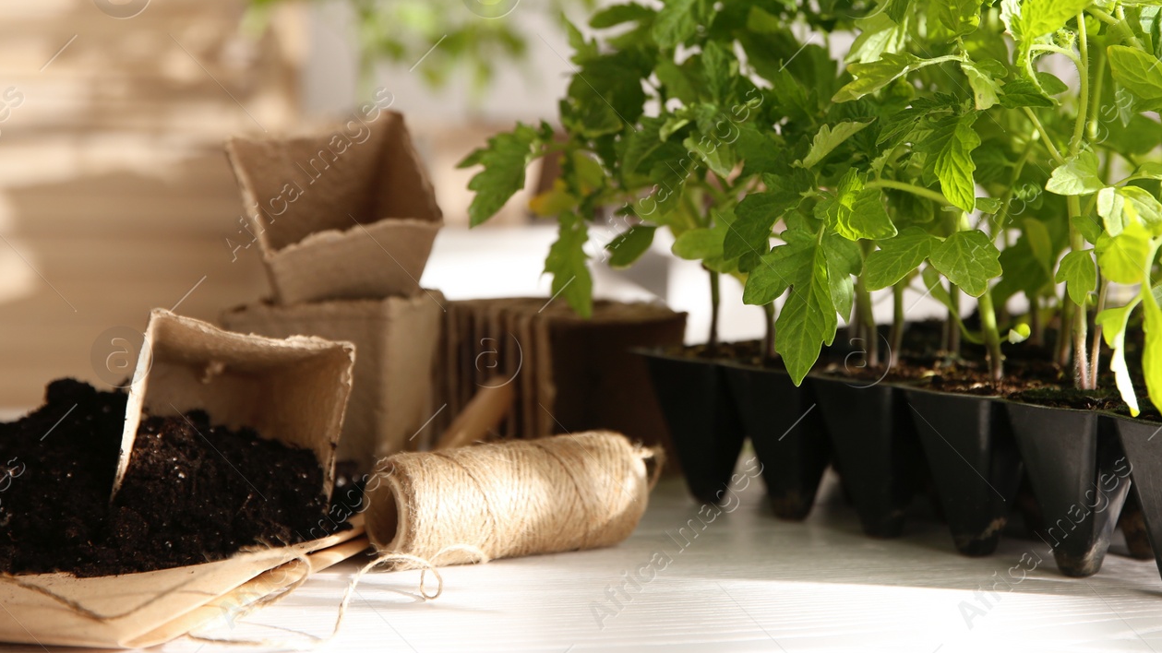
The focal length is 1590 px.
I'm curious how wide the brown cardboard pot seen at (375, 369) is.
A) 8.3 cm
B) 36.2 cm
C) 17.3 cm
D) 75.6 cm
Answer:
A)
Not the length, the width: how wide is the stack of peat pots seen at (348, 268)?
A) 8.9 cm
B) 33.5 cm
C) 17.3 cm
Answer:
A)
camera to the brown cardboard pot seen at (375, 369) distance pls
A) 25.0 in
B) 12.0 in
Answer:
A)
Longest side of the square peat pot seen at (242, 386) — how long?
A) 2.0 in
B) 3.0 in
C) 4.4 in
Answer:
B)
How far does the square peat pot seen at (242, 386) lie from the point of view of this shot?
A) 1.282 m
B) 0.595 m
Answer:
B)
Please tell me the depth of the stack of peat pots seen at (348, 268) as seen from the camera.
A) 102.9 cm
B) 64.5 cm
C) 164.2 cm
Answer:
B)
